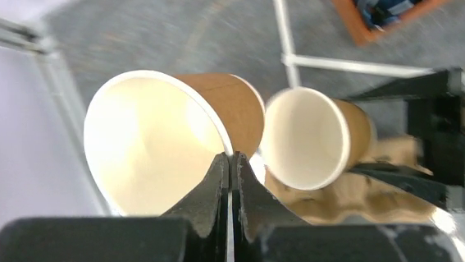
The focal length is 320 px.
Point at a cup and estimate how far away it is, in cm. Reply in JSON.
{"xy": [158, 126], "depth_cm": 19.0}
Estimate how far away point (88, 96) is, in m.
0.50
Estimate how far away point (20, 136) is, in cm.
44.3
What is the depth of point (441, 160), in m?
0.27
